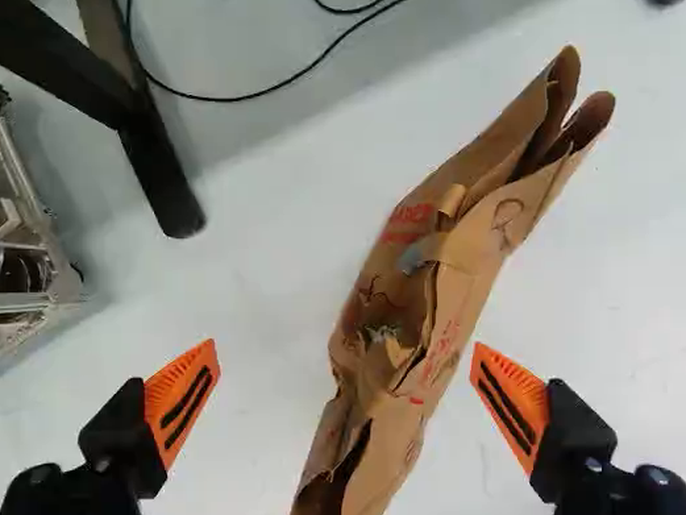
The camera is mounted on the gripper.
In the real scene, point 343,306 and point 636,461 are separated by 52 centimetres, point to point.
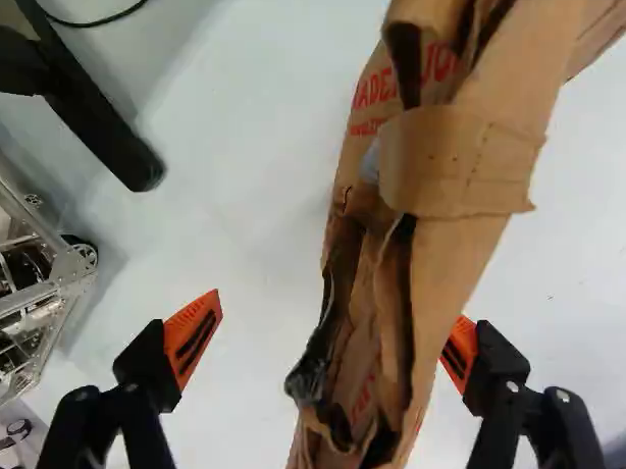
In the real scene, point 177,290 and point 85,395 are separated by 43 centimetres, point to point.
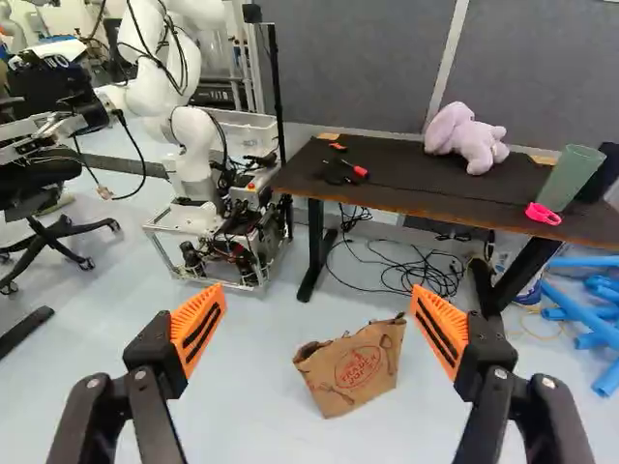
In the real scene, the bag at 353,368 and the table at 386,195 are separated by 58 centimetres, point to point.
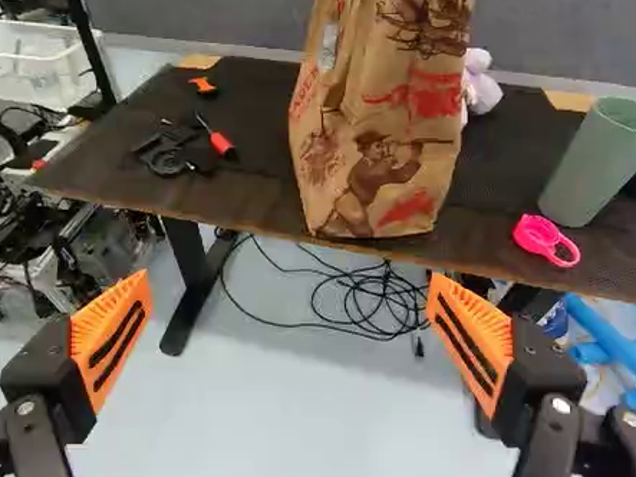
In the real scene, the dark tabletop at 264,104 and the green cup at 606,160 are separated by 60 centimetres, point to point.
